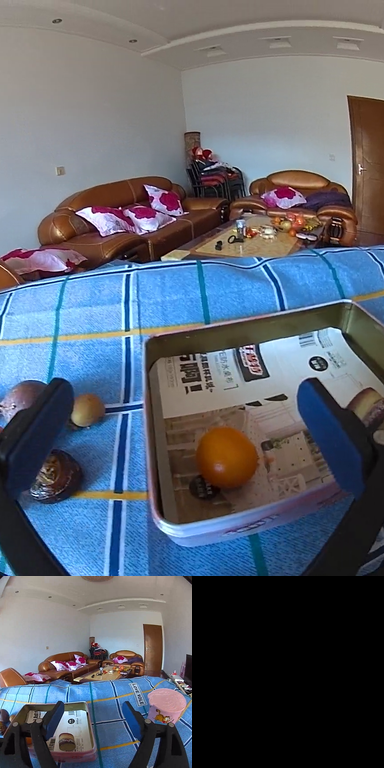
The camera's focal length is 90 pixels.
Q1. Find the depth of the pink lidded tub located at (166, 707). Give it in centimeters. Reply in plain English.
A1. From the viewpoint of this photo, the pink lidded tub located at (166, 707) is 13 cm away.

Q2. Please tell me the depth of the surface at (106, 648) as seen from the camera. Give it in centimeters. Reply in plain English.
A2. Seen from the camera, the surface at (106, 648) lies at a depth of 422 cm.

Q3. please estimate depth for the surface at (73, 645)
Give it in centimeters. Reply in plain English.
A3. From where the picture was taken, the surface at (73, 645) is about 340 cm away.

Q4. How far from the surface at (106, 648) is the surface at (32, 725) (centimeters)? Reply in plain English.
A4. The 3D distance between the surface at (32, 725) and the surface at (106, 648) comes to 436 cm.

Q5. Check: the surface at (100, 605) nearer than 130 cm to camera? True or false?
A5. False.

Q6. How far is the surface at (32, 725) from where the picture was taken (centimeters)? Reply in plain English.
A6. From the viewpoint of this photo, the surface at (32, 725) is 6 cm away.

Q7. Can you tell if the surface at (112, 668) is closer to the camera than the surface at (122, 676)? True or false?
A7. False.

